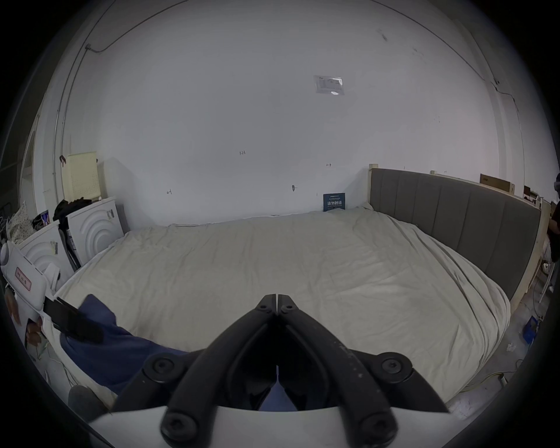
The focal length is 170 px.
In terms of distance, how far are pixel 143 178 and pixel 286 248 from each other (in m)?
1.324

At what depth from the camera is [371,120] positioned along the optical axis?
100.7 centimetres

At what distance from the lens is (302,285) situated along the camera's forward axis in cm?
45.7

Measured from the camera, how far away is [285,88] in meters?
0.917

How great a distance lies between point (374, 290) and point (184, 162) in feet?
4.400

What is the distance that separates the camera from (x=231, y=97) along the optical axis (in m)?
0.916

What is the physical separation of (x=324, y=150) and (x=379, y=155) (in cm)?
47.5

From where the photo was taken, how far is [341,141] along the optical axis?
1064 millimetres

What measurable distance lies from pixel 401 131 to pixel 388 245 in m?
1.159

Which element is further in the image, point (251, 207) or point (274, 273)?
point (251, 207)

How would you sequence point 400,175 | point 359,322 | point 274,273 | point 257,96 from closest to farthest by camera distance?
point 359,322 < point 274,273 < point 400,175 < point 257,96

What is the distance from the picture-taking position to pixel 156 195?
1107 millimetres

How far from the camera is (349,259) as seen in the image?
0.546m

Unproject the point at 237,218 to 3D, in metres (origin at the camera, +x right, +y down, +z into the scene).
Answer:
(-0.315, -0.046, 1.206)

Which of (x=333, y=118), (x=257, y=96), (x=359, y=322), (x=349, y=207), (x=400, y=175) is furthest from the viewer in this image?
(x=349, y=207)

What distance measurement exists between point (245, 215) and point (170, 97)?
1157 mm

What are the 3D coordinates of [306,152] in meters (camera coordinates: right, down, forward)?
(0.188, -0.505, 1.086)

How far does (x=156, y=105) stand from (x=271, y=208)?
1.304 meters

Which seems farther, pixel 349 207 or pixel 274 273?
pixel 349 207

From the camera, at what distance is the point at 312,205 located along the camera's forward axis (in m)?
1.211

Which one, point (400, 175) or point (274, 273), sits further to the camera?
point (400, 175)

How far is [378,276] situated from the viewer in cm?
43.9

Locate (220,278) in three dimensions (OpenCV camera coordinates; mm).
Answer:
(-194, 178, 502)
